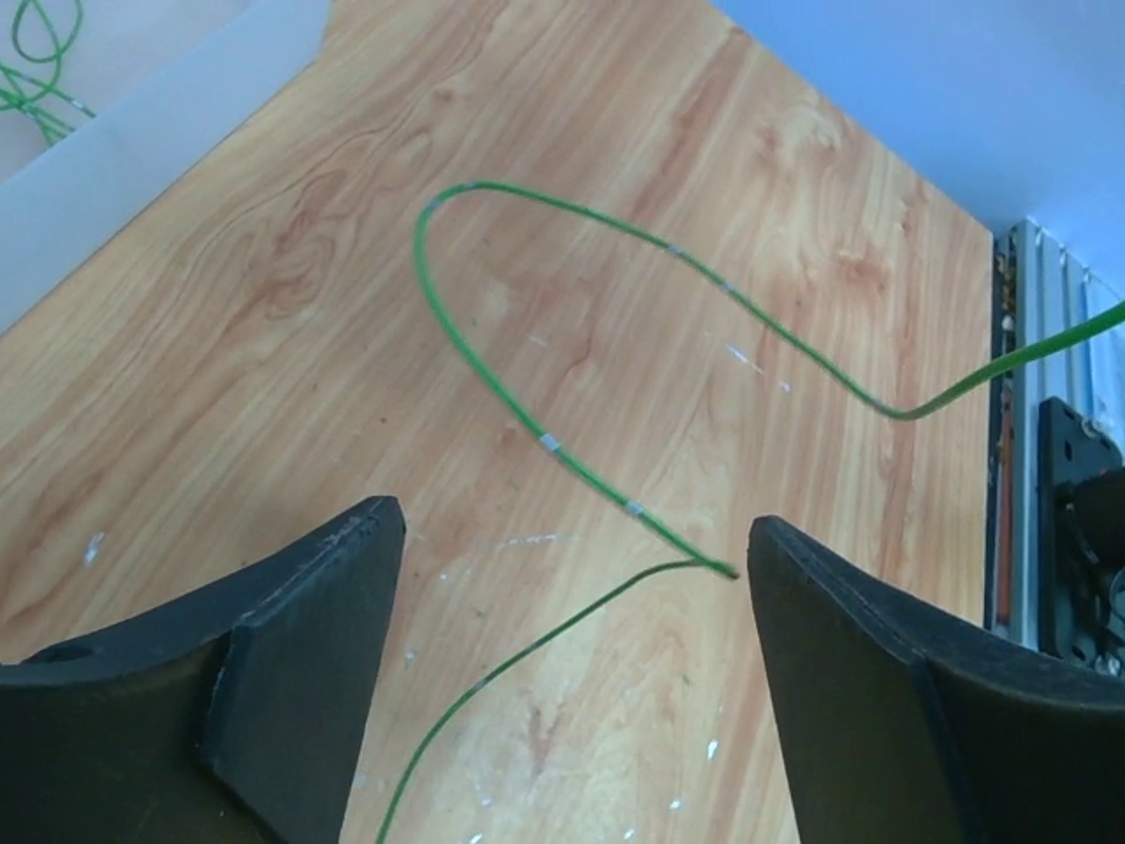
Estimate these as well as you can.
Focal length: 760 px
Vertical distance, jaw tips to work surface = 12.4 cm
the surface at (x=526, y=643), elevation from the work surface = 0.0 cm
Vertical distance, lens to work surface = 24.9 cm
